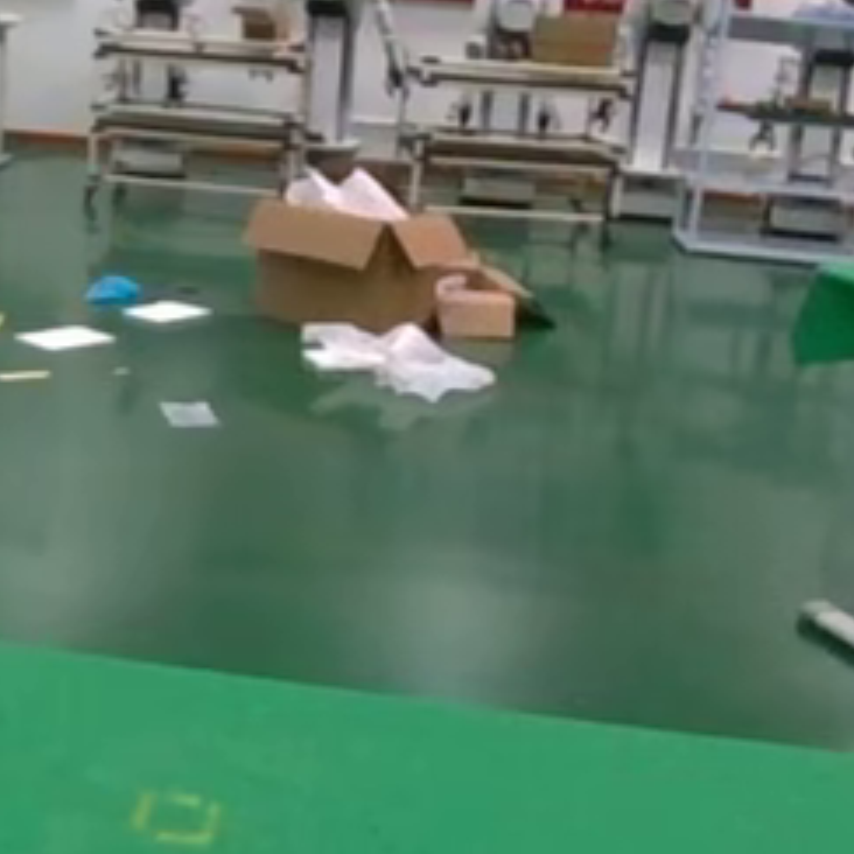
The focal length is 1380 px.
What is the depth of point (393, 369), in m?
4.07
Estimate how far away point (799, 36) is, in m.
6.11
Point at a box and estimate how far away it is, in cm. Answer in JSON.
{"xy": [327, 264], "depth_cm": 453.1}
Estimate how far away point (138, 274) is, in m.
5.17
